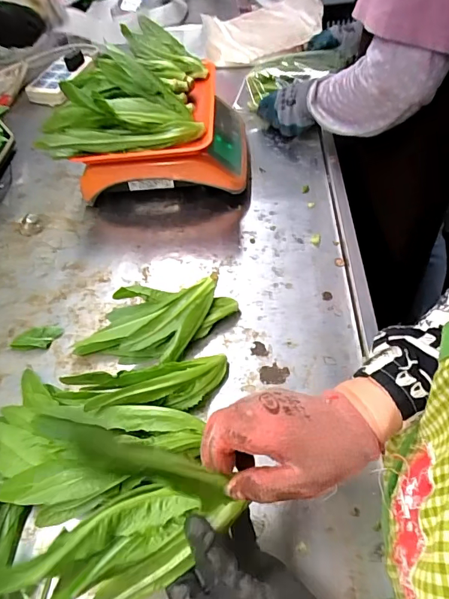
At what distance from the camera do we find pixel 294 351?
0.546 meters

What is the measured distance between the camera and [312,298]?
23.38 inches

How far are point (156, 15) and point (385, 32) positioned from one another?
85.2 centimetres

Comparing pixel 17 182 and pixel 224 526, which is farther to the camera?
pixel 17 182

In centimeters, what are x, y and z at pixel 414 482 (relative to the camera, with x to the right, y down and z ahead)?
(13.5, 13.0, 29.7)

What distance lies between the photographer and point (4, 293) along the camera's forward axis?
2.114 feet

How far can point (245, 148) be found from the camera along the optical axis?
779 millimetres

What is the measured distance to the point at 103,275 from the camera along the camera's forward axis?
2.146 feet

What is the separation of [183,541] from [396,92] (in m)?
0.563

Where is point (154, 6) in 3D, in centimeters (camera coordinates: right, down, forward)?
(-18.4, -77.3, 110.7)

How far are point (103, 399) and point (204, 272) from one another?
0.252 metres

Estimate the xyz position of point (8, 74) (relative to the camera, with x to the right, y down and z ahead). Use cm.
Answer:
(-54.6, -56.9, 106.0)

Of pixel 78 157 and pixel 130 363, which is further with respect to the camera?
pixel 78 157

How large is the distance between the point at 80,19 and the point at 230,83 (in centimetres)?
41.1

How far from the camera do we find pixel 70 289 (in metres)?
0.640

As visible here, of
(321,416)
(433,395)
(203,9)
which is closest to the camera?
(433,395)

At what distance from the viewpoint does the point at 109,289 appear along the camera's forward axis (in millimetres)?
635

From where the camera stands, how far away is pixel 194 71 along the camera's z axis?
742 mm

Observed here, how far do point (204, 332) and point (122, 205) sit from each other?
31.7cm

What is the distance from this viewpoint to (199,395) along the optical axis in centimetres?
50.6

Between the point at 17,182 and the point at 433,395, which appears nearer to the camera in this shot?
the point at 433,395

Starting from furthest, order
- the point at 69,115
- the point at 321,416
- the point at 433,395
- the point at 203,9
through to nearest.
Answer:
the point at 203,9 > the point at 69,115 > the point at 321,416 > the point at 433,395

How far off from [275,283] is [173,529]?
37.1 centimetres
